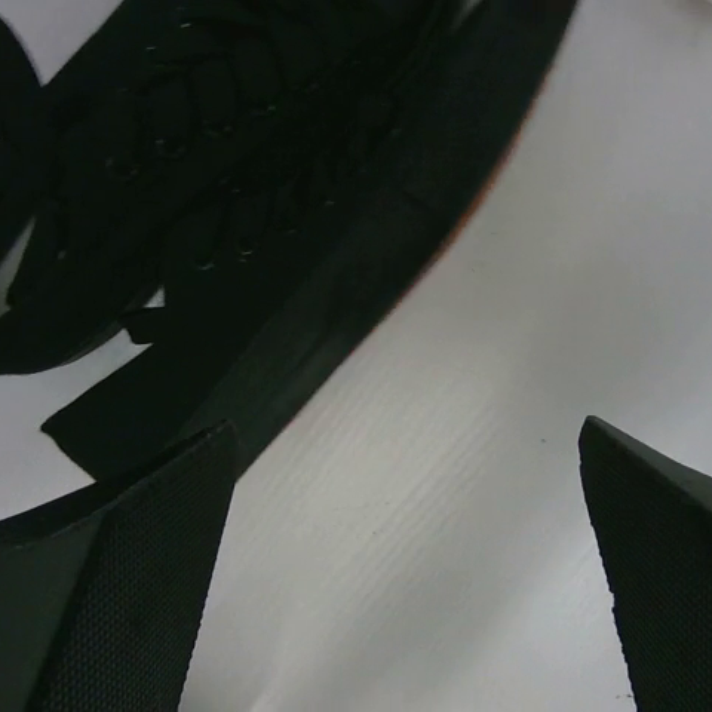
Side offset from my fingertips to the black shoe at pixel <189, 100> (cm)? 6.6 to the left
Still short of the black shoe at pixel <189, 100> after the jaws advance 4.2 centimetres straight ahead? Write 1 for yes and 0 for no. 1
